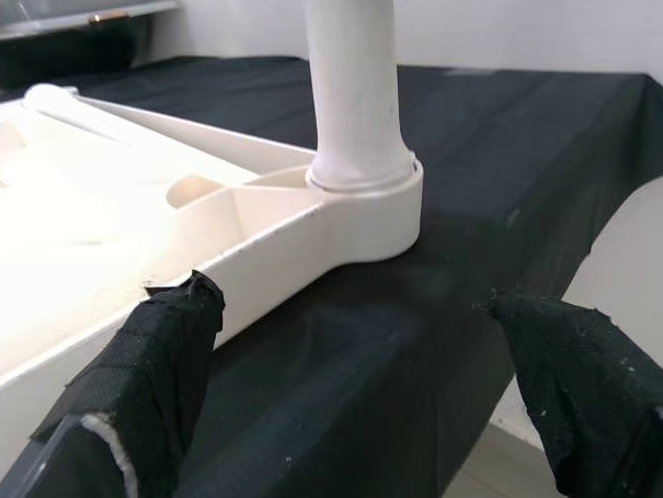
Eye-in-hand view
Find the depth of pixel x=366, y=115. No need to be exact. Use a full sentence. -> The z-distance from the camera to pixel x=366, y=115 is 8 in.
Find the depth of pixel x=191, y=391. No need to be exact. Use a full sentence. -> The z-distance from the camera to pixel x=191, y=391 is 3 in.
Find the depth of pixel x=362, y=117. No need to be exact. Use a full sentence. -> The z-distance from the camera to pixel x=362, y=117 is 8 in.
